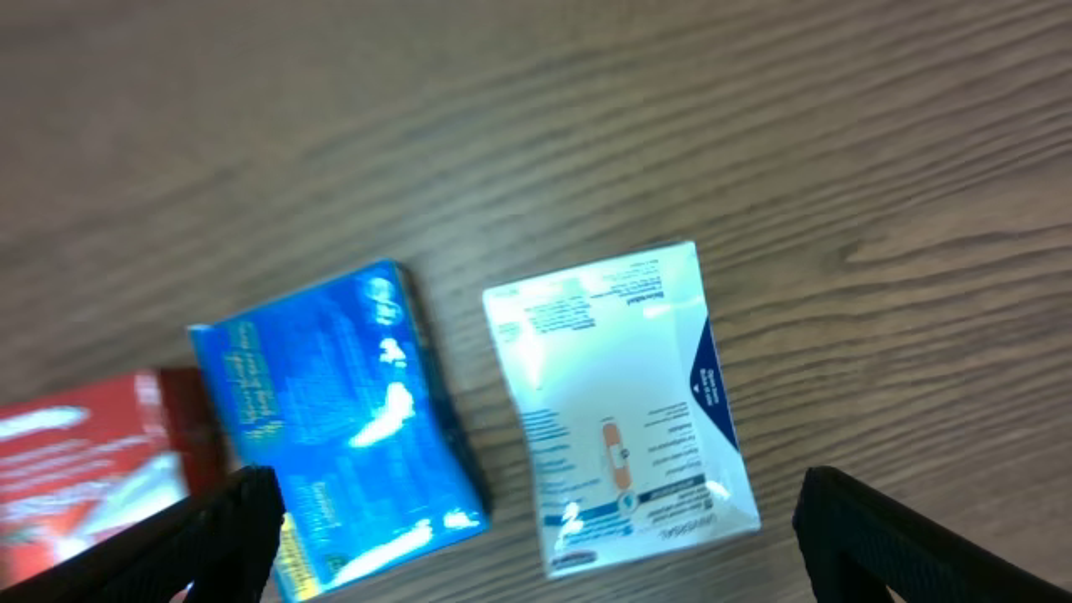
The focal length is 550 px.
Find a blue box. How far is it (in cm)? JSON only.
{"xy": [319, 362], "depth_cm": 20.8}
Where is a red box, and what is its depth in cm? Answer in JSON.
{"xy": [109, 444], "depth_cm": 21.0}
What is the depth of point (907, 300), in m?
0.238
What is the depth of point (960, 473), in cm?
23.5
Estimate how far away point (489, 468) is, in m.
0.237
